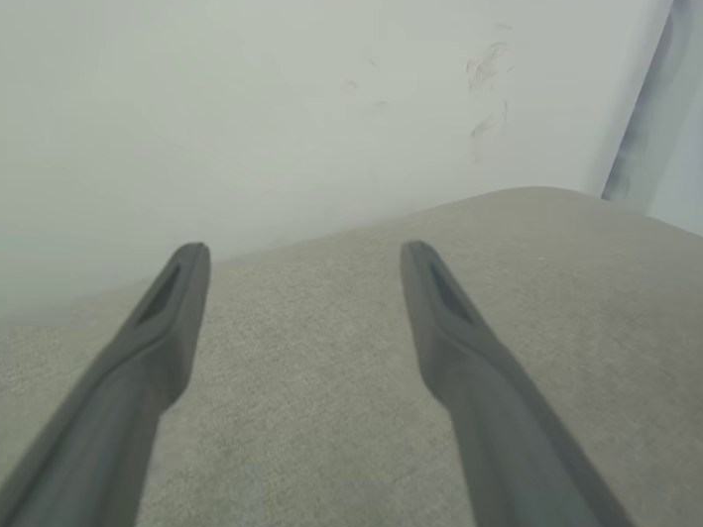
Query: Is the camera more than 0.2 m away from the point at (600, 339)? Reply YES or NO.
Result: YES.
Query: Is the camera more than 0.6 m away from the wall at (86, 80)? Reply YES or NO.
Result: NO.
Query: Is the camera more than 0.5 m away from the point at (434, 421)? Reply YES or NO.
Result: NO.
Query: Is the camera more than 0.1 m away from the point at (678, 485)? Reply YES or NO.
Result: YES.
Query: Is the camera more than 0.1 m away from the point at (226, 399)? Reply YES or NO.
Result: YES.
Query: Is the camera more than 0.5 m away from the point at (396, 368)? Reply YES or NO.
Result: NO.
